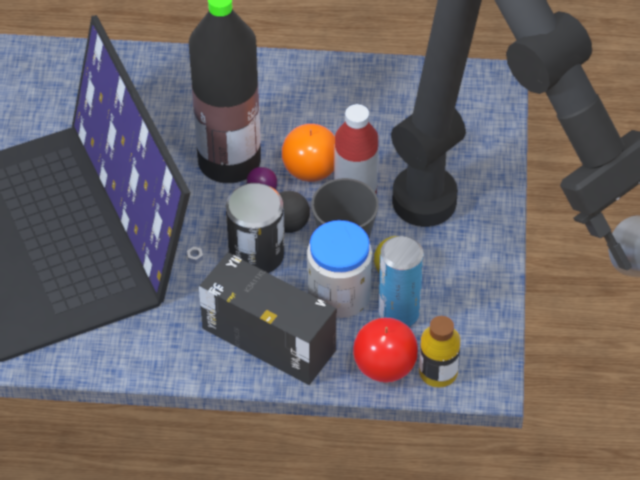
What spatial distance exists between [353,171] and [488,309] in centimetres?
25.7

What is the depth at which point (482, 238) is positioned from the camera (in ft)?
8.911

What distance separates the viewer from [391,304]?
2.582 metres

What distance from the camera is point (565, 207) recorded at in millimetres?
3873

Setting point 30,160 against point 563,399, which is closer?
point 30,160

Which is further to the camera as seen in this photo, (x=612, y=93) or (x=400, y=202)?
(x=612, y=93)

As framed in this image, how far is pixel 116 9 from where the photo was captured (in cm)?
420.4

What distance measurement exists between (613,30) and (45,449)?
147.9cm

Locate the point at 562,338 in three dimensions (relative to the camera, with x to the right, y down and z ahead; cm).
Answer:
(44.0, 17.9, 368.3)

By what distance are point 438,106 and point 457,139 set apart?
0.098 metres

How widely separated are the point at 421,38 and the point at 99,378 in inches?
68.83

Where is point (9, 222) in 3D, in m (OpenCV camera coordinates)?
(-0.416, -0.023, 2.720)

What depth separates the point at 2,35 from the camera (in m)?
2.952

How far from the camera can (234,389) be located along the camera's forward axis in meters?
2.566

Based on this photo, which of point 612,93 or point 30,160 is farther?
point 612,93

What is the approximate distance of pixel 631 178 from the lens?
2346 millimetres

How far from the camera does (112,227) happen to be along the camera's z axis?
2.714m
